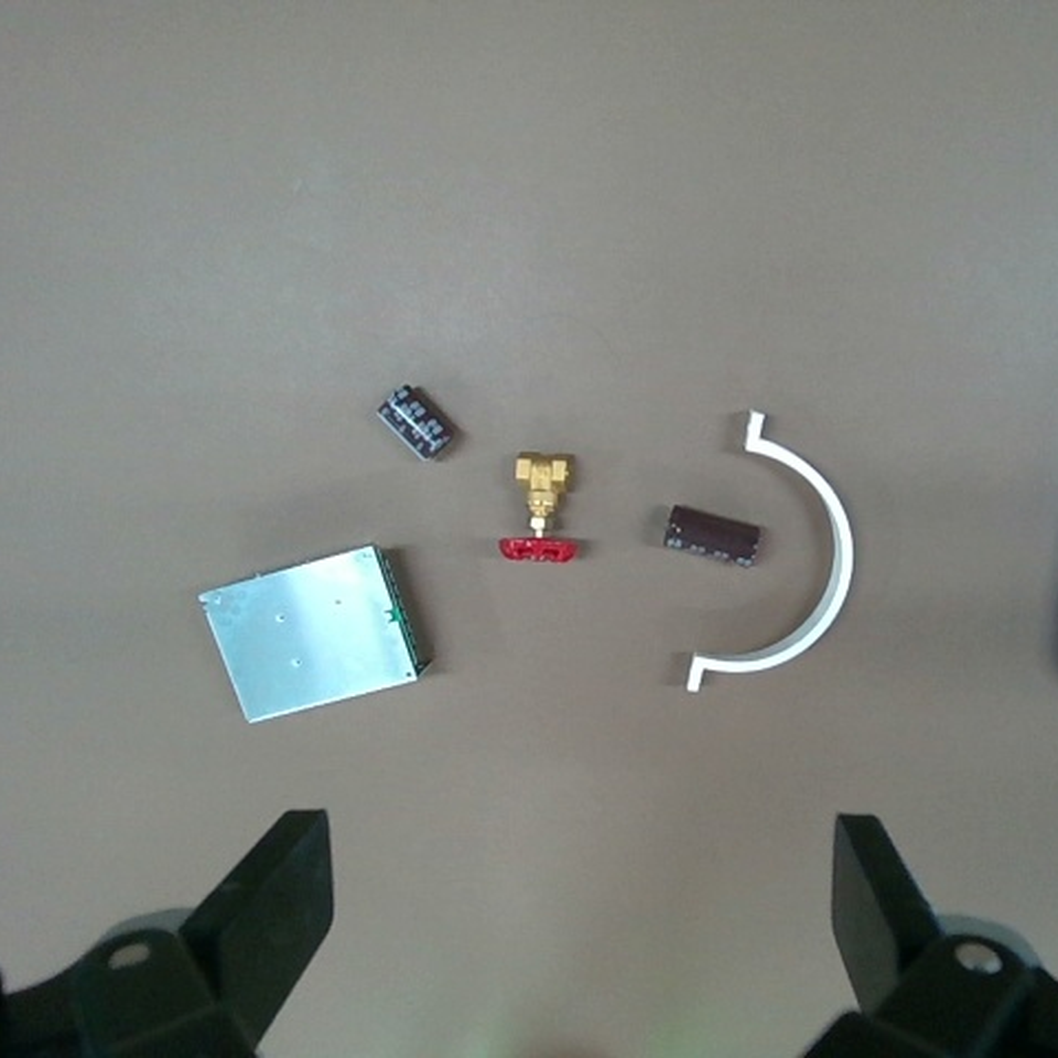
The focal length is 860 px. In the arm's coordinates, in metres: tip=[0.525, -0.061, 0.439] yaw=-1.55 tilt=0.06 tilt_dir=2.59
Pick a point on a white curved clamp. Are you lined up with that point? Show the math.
White curved clamp: at (772, 655)
Where the gripper would land: (642, 537)
Gap right in the image ≈ 0.088 m
Gap up in the image ≈ -0.082 m
Image right, in the arm's axes = (cos(yaw), sin(yaw)) = (cos(-1.55), sin(-1.55)) = (0.021, -1.000)
Image up, in the arm's axes = (-sin(yaw), cos(yaw)) = (1.000, 0.021)
Move = gap right * image right + gap up * image up = 0.088 * (0.021, -1.000) + (-0.082) * (1.000, 0.021) = (-0.080, -0.090) m
Goal = tip + move = (0.525, -0.061) + (-0.080, -0.090) = (0.445, -0.151) m
Distance to move = sqrt((-0.080)^2 + (-0.090)^2) = 0.120 m
Lined up (within 0.02 m)? 0.120 >= 0.02, so no
